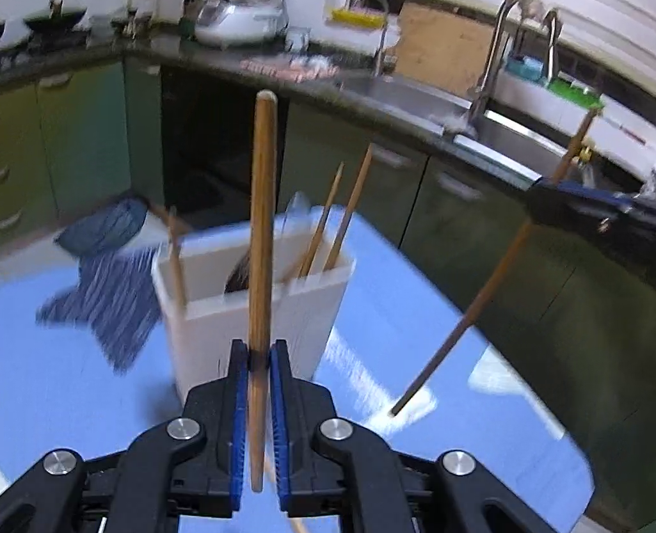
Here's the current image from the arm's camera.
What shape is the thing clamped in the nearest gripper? It's long, thin and straight, like a rod.
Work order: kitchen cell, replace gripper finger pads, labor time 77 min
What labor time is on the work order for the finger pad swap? The work order lists 77 min of labor.
depth check: point column 54, row 144 vs the white utensil holder at column 324, row 308, which is farther
Format: JSON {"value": "point column 54, row 144"}
Can you tell if the blue tablecloth at column 36, row 382 is closer to the camera than point column 98, row 164? Format: JSON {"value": true}
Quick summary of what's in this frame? A gripper holds a wooden stick upright in front of a white utensil holder on a blue-topped table, with a kitchen counter and sink behind and a second gripper at the right holding another stick.
Let me know the depth of point column 234, row 520. (Unit: millimetres) Format: JSON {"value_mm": 271}
Which sits further from the lens, point column 385, row 343 or point column 140, row 38? Format: JSON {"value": "point column 140, row 38"}
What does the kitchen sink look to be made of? It looks like stainless steel.
